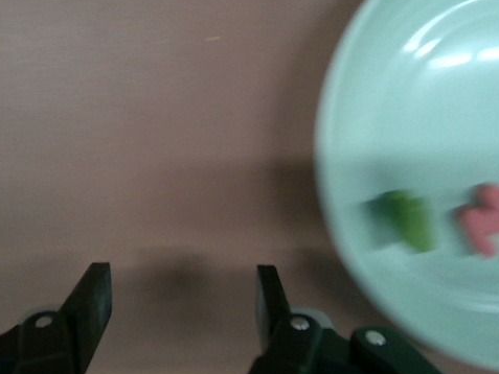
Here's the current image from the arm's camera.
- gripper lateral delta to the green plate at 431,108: right by 4 in
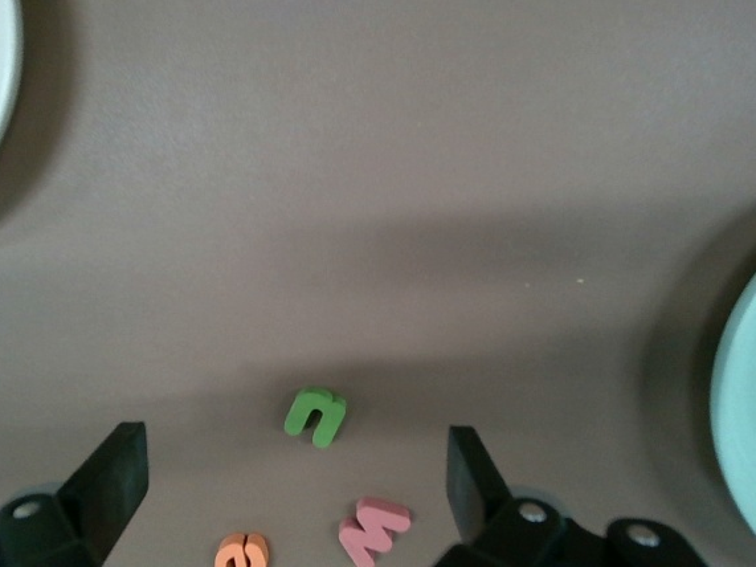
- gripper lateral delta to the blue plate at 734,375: right by 7 in
